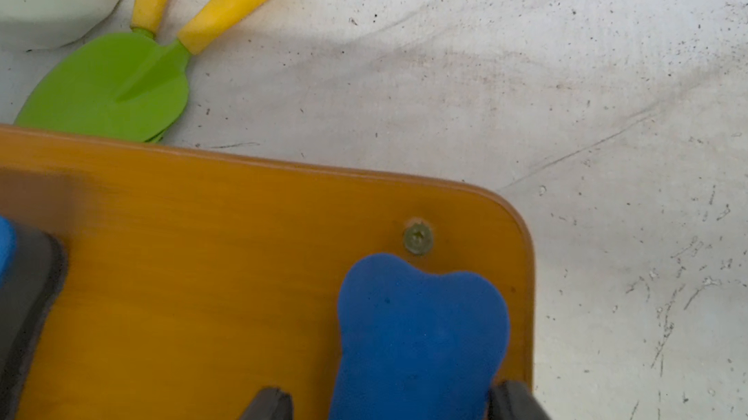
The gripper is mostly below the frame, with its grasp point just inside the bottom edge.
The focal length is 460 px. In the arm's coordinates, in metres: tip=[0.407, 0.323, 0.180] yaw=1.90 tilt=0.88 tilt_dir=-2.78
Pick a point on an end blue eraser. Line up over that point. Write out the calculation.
End blue eraser: at (413, 334)
Going straight down, the gripper lands at: (390, 409)
Gap right in the picture ~ 0.005 m
Gap up in the picture ~ 0.013 m
Picture right, in the arm's axes = (cos(yaw), sin(yaw)) = (cos(1.90), sin(1.90)) = (-0.323, 0.946)
Picture up, in the arm's axes = (-sin(yaw), cos(yaw)) = (-0.946, -0.323)
Move = gap right * picture right + gap up * picture up = 0.005 * (-0.323, 0.946) + 0.013 * (-0.946, -0.323) = (-0.014, 0.001) m
New position = tip + move = (0.407, 0.323) + (-0.014, 0.001) = (0.393, 0.324) m
Distance to move = sqrt((-0.014)**2 + 0.001**2) = 0.014 m
Already lined up (within 0.02 m)? 0.014 < 0.02, so yes
